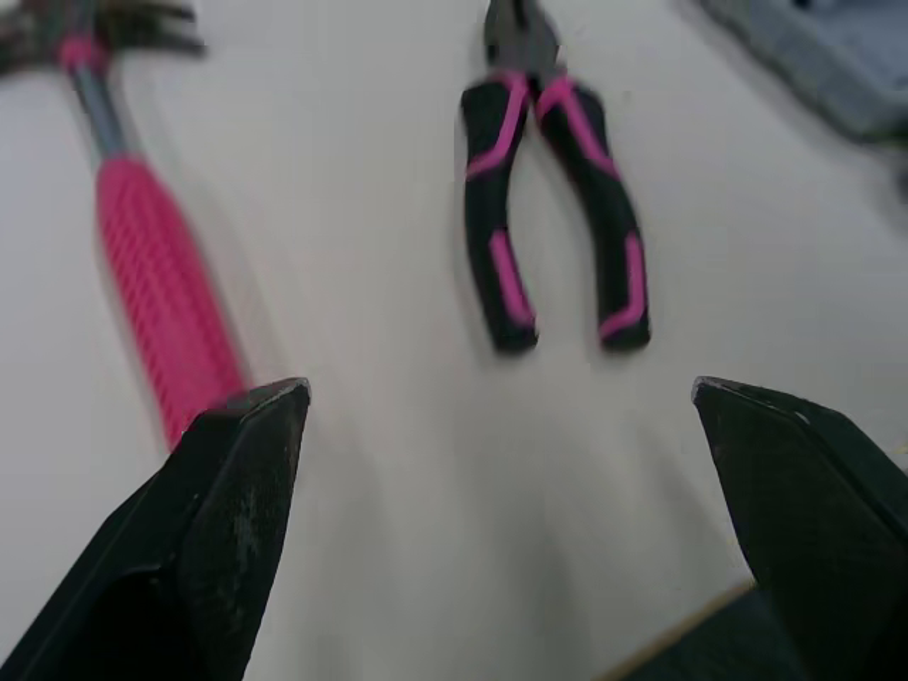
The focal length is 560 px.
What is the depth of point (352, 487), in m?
0.134
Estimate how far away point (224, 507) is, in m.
0.064
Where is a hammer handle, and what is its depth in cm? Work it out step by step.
Location: (151, 283)
Endpoints: (125, 308), (208, 281)
Size in pixels = √((208 - 125)² + (308 - 281)²) = 87 px
Real size ≈ 2.1 cm
Depth = focal length · real size / size in pixels = 560 · 2.1 / 87 = 13.5 cm
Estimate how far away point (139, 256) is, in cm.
14.4
